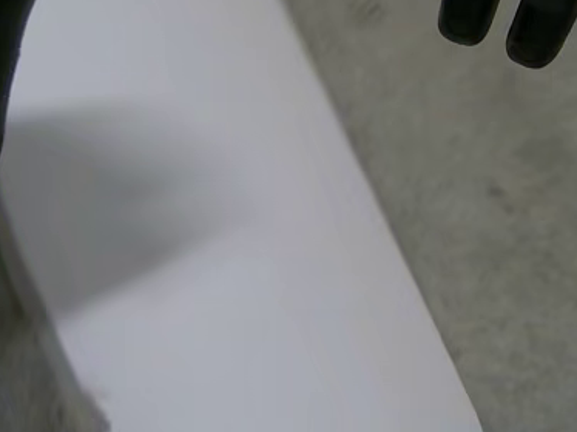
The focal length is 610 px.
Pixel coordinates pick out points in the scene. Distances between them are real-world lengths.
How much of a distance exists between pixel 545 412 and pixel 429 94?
0.323m

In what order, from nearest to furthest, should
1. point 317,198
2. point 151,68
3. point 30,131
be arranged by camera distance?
point 30,131 < point 151,68 < point 317,198

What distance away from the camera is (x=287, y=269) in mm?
405

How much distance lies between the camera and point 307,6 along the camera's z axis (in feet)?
1.904

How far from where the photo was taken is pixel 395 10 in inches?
21.61

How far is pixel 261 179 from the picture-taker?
0.424 metres

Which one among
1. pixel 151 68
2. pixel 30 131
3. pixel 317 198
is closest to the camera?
pixel 30 131

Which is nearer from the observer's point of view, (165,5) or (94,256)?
(94,256)

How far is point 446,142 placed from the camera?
0.561 meters

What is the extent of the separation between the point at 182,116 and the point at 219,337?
0.138m

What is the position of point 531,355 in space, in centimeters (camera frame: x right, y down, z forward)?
(23.0, 13.2, 57.9)

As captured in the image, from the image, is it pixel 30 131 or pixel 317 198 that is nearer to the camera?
pixel 30 131

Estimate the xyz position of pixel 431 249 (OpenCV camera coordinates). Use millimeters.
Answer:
(139, 32, 593)

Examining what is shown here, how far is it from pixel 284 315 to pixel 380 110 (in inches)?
10.72

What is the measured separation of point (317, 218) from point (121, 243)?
0.690ft

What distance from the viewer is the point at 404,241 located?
1.969 ft

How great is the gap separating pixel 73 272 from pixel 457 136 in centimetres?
39.8

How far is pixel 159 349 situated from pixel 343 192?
290mm

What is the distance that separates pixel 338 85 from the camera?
1.926 ft

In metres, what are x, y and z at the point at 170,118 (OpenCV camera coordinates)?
(-0.070, -0.058, 0.360)

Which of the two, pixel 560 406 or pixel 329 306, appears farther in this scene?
pixel 560 406

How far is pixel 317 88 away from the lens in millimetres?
578

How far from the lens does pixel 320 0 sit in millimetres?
575
